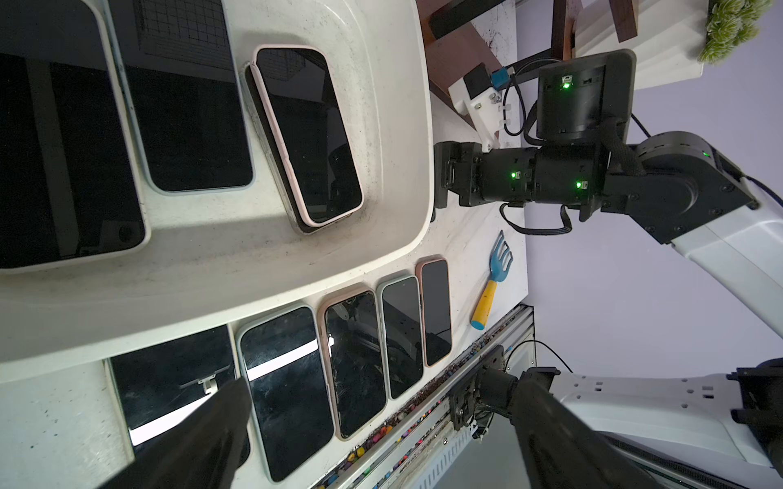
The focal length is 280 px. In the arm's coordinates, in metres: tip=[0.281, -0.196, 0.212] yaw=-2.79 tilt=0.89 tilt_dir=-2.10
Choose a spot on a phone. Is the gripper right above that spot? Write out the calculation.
Phone: at (289, 70)
Spot straight below the gripper: (231, 313)
Gap right in the image: about 0.043 m
Gap up in the image: about 0.211 m
Image right, in the arm's axes = (cos(yaw), sin(yaw)) = (cos(-2.79), sin(-2.79)) = (-0.939, -0.344)
Image up, in the arm's axes = (-sin(yaw), cos(yaw)) = (0.344, -0.939)
Move = gap right * image right + gap up * image up = 0.043 * (-0.939, -0.344) + 0.211 * (0.344, -0.939) = (0.032, -0.213) m
Target = tip + move = (0.281, -0.196) + (0.032, -0.213) = (0.313, -0.409) m
Distance to move = sqrt(0.032^2 + (-0.213)^2) = 0.215 m
Lined up (within 0.02 m)? 0.215 >= 0.02, so no
